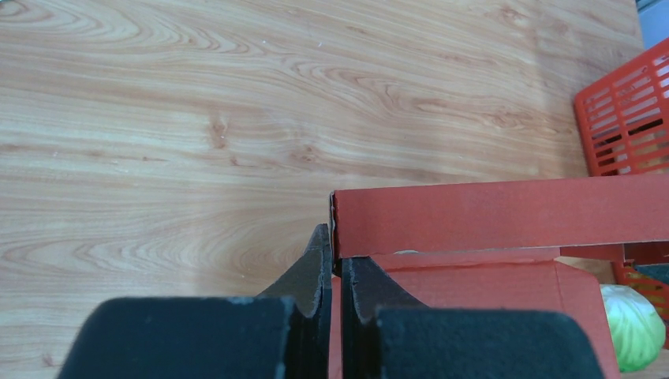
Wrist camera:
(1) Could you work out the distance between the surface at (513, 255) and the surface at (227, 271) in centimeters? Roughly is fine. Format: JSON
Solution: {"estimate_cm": 24}
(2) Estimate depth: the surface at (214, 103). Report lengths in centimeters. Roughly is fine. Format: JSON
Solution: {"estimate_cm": 33}
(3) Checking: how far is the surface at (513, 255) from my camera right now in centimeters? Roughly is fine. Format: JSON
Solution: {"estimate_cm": 18}
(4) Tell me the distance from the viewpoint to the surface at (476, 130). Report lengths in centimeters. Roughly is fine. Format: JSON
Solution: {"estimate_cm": 46}
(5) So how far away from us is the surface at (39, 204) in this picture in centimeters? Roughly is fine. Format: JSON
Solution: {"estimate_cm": 27}
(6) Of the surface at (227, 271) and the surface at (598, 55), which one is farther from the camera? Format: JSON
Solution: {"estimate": "surface at (598, 55)"}
